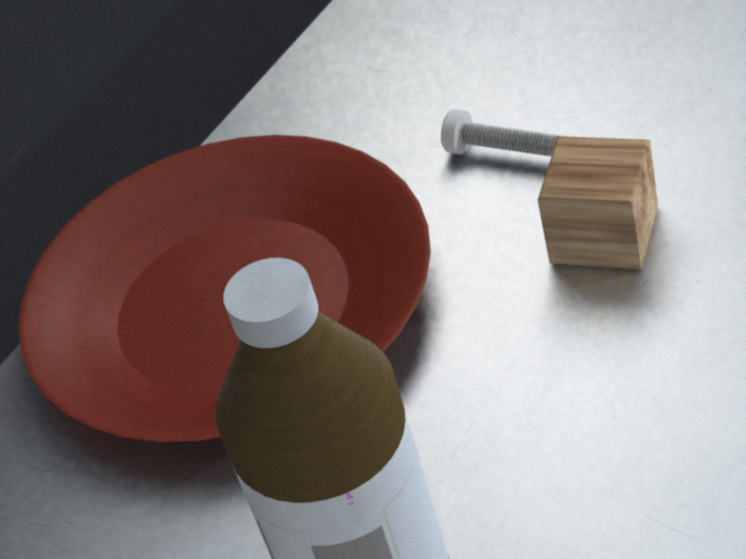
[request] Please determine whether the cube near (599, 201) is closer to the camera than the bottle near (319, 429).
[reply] no
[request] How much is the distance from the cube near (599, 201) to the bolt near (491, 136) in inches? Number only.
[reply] 4.2
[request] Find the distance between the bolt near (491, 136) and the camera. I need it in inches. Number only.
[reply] 34.8
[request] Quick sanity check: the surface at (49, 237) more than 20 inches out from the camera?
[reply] yes
